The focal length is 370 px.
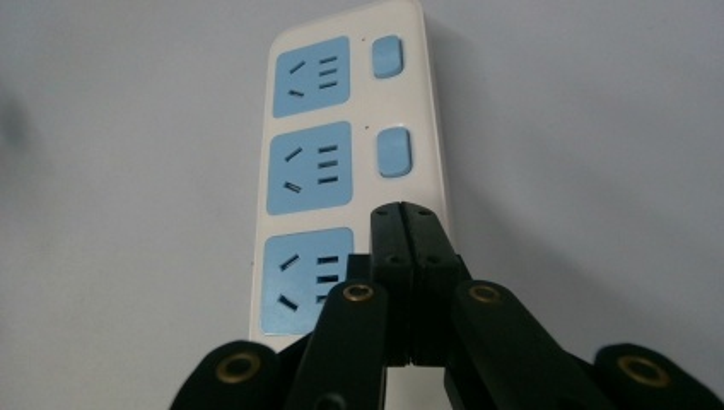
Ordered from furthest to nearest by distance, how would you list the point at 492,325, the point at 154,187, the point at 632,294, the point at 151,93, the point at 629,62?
the point at 151,93, the point at 154,187, the point at 629,62, the point at 632,294, the point at 492,325

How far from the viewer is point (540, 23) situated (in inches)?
6.34

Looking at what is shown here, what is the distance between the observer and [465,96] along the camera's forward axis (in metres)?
0.16

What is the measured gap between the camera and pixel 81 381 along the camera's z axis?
0.589 ft

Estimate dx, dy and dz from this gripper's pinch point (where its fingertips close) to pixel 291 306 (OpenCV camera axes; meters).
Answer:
(-0.032, 0.027, 0.011)

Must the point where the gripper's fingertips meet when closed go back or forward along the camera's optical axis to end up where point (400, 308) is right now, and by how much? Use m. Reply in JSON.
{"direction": "back", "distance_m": 0.038}

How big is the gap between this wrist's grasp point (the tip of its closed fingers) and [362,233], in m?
0.01

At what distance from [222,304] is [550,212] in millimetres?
141

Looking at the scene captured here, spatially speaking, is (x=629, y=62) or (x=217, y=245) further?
(x=217, y=245)

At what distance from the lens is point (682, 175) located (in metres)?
0.12

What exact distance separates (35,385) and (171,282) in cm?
9.2

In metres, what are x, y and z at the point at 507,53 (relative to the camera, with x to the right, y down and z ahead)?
(0.064, -0.066, 0.161)

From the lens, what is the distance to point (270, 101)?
0.514 ft

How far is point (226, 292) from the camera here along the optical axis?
16.8 centimetres

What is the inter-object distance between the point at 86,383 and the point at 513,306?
207 mm

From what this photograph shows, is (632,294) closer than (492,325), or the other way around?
(492,325)

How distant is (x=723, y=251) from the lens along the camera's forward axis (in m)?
0.12

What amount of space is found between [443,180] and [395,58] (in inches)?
2.08

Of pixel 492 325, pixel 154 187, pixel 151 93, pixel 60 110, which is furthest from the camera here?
pixel 60 110

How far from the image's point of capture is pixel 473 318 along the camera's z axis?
6.3 cm

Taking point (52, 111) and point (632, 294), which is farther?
point (52, 111)

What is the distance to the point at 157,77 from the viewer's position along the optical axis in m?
0.24

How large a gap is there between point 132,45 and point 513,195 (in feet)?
0.89

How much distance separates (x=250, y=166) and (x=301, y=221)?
6.9 centimetres

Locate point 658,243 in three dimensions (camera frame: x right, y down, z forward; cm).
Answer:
(9.7, 1.3, 12.1)

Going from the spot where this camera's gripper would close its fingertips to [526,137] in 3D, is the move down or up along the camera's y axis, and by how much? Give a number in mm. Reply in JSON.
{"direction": "up", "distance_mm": 33}

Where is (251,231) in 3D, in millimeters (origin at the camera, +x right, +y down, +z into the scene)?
(-51, 13, 174)
